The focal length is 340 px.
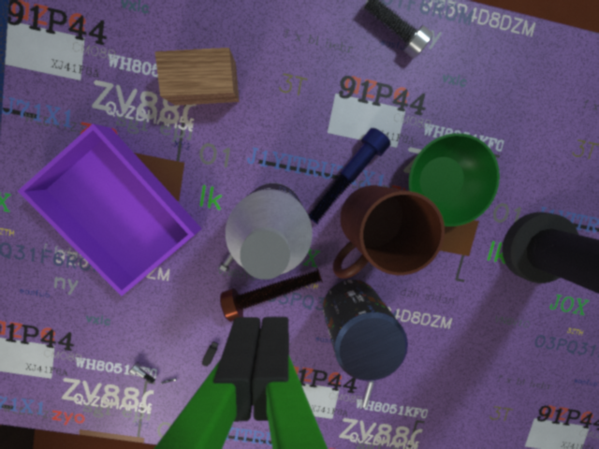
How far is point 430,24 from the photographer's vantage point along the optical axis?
0.396 meters

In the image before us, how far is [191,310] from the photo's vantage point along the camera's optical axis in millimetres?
437

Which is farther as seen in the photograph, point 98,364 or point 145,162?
point 98,364

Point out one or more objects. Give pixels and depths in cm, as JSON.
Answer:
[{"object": "block", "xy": [197, 76], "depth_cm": 34.6}, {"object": "tray", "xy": [109, 208], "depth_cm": 40.9}, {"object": "bolt", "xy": [240, 301], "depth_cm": 41.2}, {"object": "can", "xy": [363, 331], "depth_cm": 33.5}, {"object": "mug", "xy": [389, 231], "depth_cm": 43.0}, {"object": "bottle", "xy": [269, 242], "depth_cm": 20.4}]

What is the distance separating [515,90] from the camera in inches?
16.27

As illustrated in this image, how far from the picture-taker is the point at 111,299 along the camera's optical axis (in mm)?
430

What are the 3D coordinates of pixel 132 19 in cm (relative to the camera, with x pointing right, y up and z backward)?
(-18.5, 22.7, -38.0)

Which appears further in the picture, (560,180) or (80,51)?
(560,180)

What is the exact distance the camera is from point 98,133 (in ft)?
1.184

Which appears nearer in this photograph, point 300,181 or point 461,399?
point 300,181

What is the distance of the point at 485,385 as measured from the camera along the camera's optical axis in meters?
0.477

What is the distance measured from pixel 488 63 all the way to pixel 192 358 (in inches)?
20.39

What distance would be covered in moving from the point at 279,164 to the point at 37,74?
0.286 meters

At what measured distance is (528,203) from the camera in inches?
17.21

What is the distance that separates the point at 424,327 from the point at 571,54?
0.379 m

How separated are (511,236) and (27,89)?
1.961 feet

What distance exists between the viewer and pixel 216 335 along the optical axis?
1.458 ft

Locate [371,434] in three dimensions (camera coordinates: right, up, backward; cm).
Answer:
(10.0, -29.4, -48.0)
